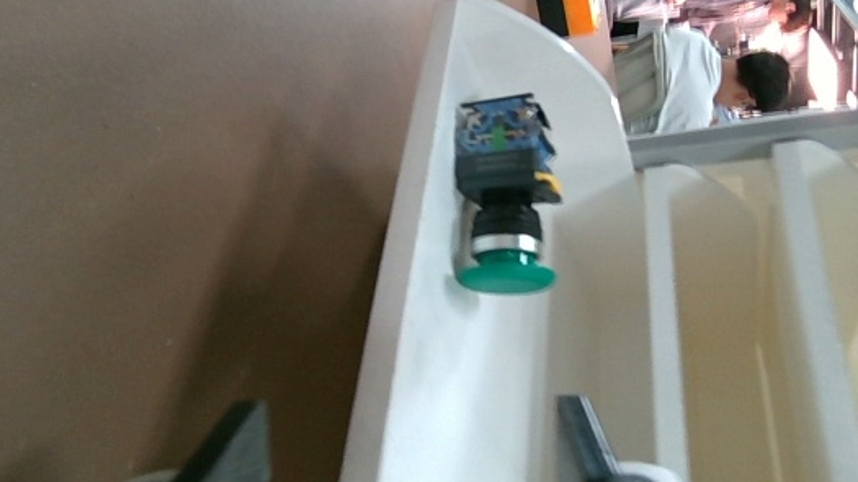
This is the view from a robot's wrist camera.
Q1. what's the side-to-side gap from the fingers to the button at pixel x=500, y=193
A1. My estimate is 29 millimeters right.

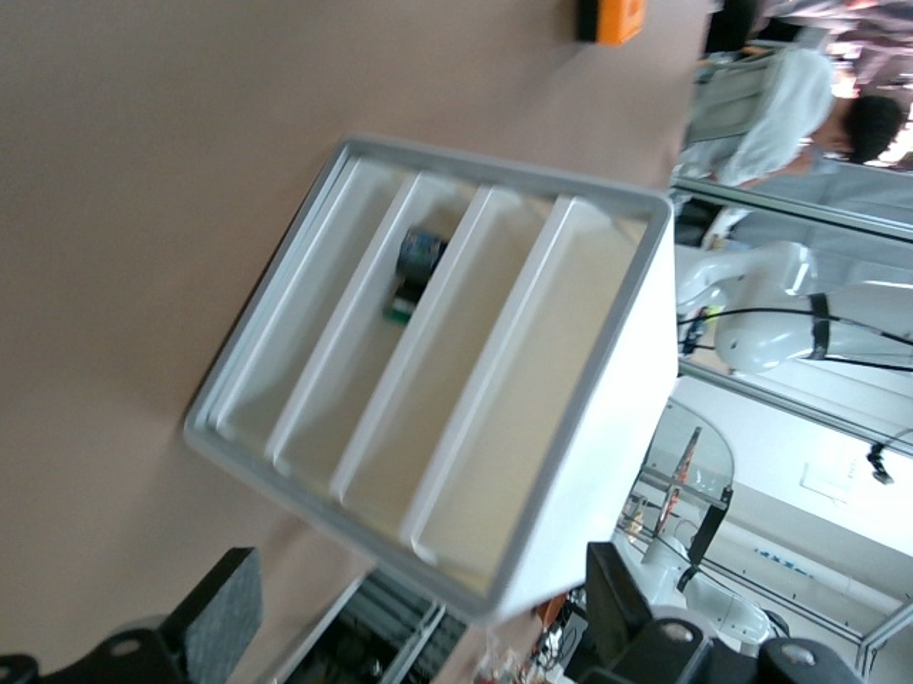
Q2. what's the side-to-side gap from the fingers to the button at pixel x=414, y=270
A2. My estimate is 28 millimeters left.

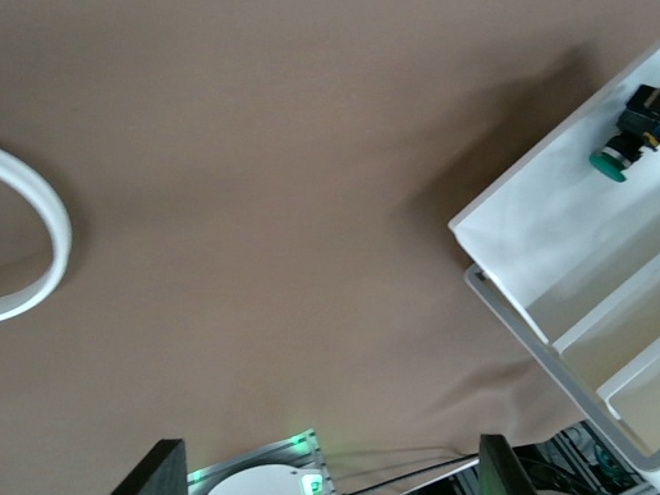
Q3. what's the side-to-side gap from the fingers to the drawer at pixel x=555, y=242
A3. My estimate is 210 millimeters right.

